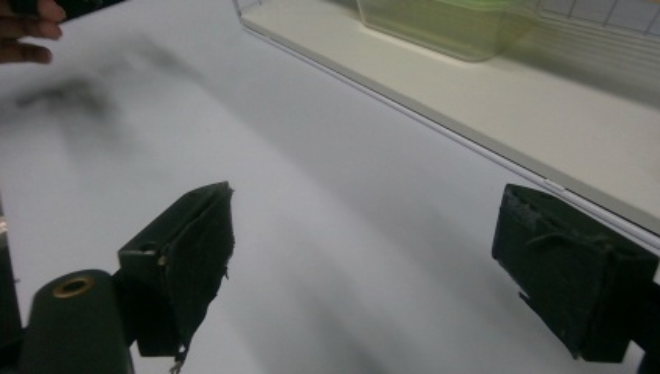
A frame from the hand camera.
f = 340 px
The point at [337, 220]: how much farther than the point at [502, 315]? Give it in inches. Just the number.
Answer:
1.8
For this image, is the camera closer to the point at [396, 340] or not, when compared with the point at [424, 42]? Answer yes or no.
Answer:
yes
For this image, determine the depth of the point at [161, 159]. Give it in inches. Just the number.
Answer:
9.7
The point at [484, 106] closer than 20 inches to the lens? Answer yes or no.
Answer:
yes
